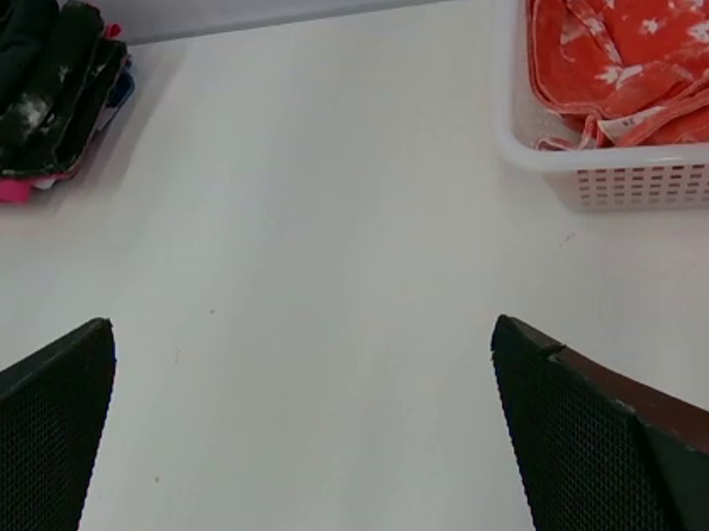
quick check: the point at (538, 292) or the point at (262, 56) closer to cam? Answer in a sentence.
Of the point at (538, 292) and the point at (262, 56), nearest the camera position is the point at (538, 292).
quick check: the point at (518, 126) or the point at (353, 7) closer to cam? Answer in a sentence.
Of the point at (518, 126) and the point at (353, 7), nearest the camera position is the point at (518, 126).
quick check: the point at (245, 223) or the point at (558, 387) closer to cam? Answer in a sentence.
Of the point at (245, 223) and the point at (558, 387), nearest the camera position is the point at (558, 387).
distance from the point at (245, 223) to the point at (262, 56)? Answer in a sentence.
The point at (245, 223) and the point at (262, 56) are 8.8 in apart.
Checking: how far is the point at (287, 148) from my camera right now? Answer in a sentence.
The camera sees the point at (287, 148) at a depth of 24.3 in.
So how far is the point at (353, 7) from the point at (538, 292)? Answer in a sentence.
Between the point at (353, 7) and the point at (538, 292), the distance is 16.1 in.
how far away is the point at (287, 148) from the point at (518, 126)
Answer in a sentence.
Measured point to point, the point at (518, 126) and the point at (287, 148) are 9.8 in apart.
